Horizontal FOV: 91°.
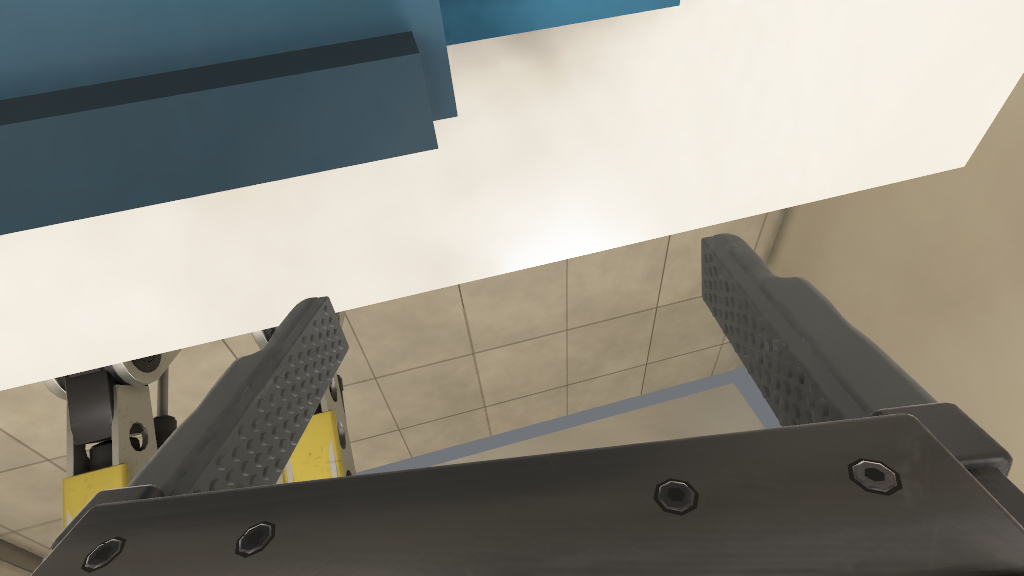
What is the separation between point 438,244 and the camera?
8.46 inches

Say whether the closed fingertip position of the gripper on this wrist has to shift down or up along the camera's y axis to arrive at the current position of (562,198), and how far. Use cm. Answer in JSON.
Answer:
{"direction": "up", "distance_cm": 4.1}

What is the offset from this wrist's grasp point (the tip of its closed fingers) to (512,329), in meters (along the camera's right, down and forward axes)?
(0.001, 0.121, 1.351)

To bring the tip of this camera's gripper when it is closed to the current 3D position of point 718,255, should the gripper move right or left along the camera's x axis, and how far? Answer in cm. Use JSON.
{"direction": "right", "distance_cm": 5.3}

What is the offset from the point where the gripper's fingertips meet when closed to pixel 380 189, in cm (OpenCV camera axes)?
(-5.0, -4.0, 3.8)

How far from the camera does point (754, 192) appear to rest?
0.791 feet

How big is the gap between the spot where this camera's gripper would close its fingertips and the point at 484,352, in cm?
140.7

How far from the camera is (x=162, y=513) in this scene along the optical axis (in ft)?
0.22

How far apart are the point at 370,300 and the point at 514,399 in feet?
5.19

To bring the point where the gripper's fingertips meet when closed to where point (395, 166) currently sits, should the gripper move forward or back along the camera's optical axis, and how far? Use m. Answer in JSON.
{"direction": "forward", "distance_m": 0.033}

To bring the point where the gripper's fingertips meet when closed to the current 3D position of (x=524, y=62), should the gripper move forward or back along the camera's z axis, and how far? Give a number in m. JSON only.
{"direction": "forward", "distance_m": 0.019}

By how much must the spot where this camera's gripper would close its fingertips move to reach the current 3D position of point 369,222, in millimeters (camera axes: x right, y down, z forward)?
(-57, -28, 46)

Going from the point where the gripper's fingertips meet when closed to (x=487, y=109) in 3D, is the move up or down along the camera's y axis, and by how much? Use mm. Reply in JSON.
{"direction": "up", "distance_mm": 66}

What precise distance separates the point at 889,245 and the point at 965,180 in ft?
0.72

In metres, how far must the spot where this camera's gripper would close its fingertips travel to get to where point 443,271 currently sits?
0.08

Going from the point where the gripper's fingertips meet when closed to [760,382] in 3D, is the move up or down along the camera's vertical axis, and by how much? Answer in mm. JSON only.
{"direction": "down", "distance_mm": 19}

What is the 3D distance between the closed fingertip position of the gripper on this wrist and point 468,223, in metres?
0.07

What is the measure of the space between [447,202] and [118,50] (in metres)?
0.13

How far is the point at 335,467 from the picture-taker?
589 mm

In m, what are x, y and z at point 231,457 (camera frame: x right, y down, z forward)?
(-0.057, 0.034, 0.102)
